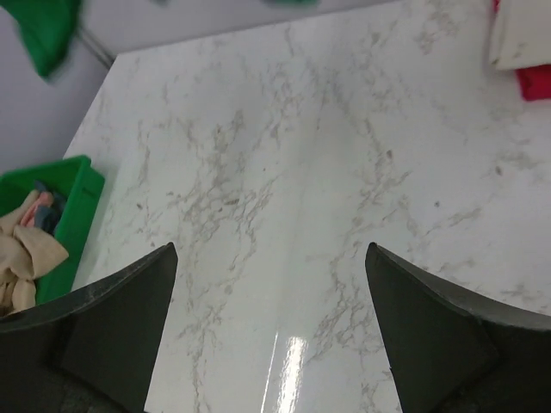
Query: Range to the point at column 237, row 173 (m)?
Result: 0.540
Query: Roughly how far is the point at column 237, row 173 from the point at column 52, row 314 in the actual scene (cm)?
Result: 46.9
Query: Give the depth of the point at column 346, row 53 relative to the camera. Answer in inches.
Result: 22.4
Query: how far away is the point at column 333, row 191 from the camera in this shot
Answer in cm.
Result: 46.2
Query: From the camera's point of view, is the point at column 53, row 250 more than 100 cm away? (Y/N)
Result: N.
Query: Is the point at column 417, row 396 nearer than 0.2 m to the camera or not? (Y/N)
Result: Y.
